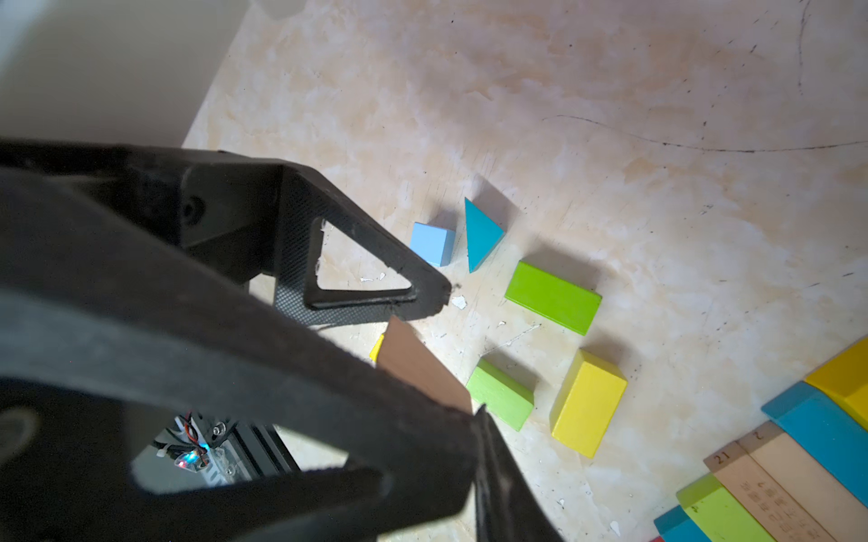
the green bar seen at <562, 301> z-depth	22 cm.
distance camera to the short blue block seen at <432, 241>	25 cm.
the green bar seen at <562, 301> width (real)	3 cm.
